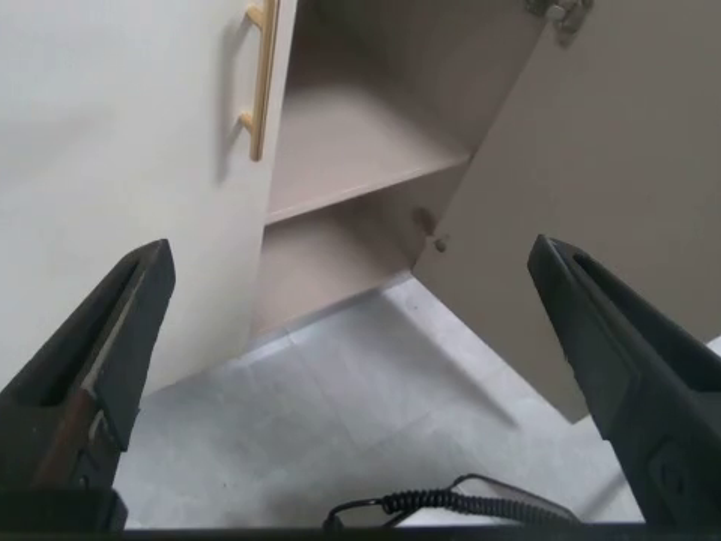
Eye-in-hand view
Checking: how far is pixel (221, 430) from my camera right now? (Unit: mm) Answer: 771 mm
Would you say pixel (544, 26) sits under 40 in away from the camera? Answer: yes
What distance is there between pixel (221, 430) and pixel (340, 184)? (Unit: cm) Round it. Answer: 44 cm
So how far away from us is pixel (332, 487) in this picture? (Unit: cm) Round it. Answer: 78 cm
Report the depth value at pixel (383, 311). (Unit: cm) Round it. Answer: 98 cm
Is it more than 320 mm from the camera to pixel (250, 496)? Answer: yes
